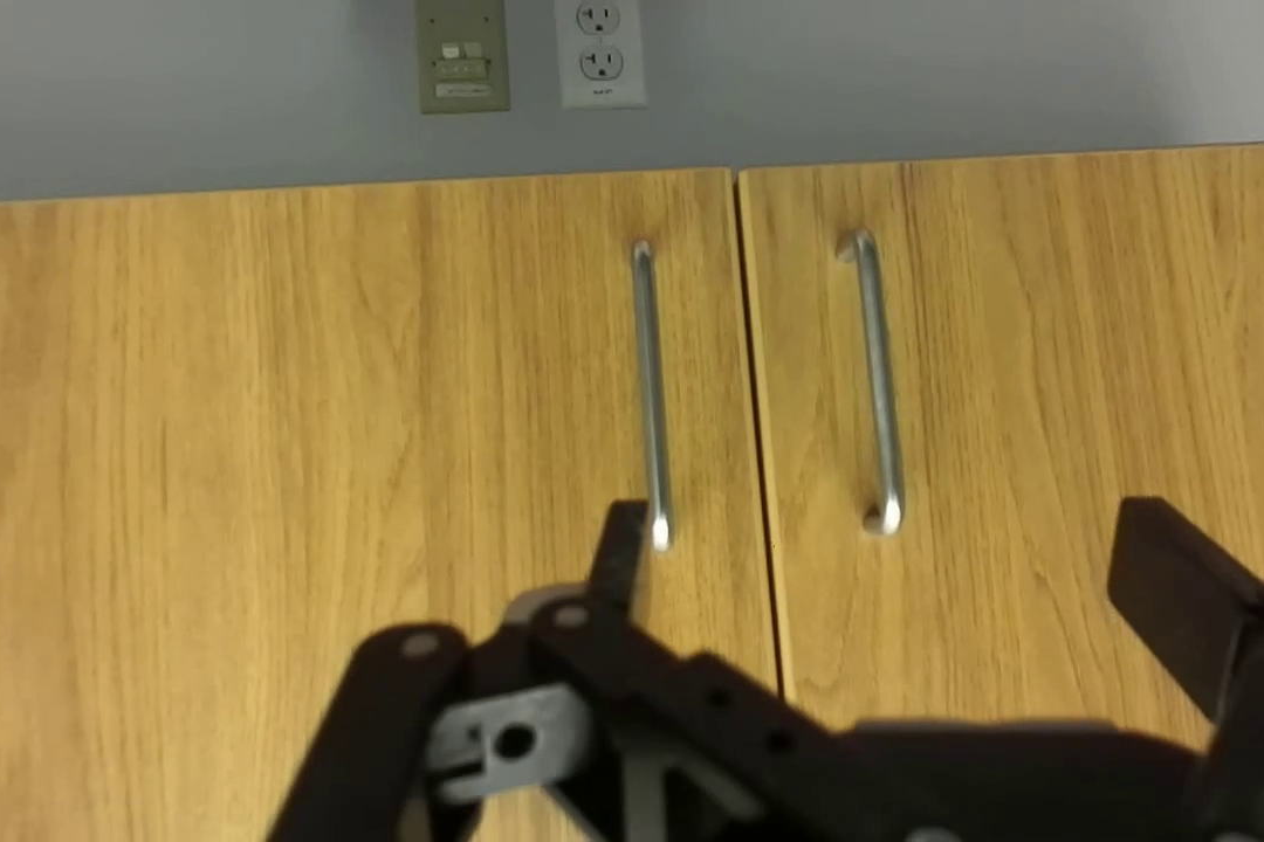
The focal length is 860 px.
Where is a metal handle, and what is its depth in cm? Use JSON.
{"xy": [859, 247], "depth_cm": 29.5}
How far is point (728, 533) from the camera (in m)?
0.306
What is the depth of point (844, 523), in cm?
30.9
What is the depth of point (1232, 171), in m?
0.339
